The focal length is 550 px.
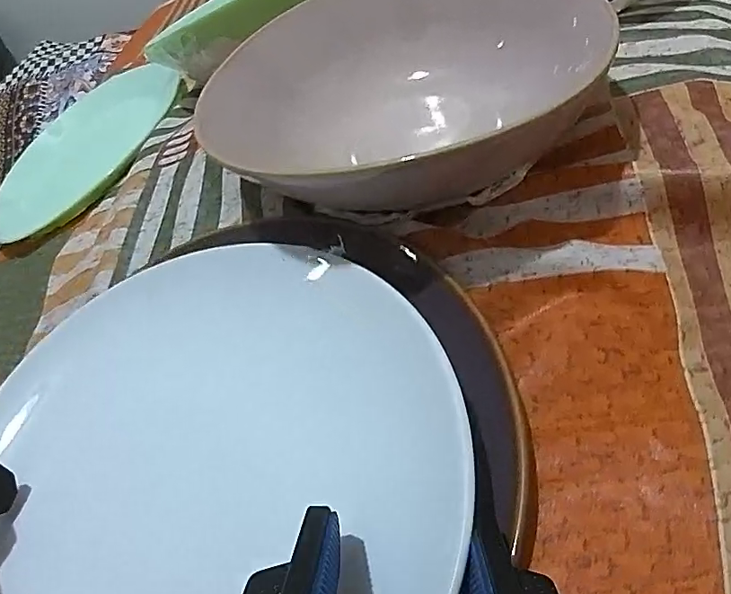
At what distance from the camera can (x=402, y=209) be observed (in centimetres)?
18.2

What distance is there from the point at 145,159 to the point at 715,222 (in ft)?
0.876

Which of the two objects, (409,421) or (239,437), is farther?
(239,437)

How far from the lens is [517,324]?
161mm

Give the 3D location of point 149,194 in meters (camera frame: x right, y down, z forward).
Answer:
(-0.107, -0.054, 0.260)

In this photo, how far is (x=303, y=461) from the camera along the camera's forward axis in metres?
0.139

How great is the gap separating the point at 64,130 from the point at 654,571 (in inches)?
19.55

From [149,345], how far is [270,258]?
0.051 metres

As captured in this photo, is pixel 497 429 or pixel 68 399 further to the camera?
pixel 68 399

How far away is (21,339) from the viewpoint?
0.877 ft

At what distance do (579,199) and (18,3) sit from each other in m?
1.867

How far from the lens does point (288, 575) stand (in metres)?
0.087

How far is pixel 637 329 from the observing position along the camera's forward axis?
5.95 inches

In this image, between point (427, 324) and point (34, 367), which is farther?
point (34, 367)

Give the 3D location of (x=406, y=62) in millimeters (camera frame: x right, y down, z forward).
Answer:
(17, -109, 240)

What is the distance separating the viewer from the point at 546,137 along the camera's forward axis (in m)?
0.148

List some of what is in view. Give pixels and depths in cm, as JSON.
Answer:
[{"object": "pink bowl", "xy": [409, 75], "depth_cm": 24.1}, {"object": "dark plate", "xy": [489, 408], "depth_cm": 13.4}]

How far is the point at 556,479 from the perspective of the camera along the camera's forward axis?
13.3 cm
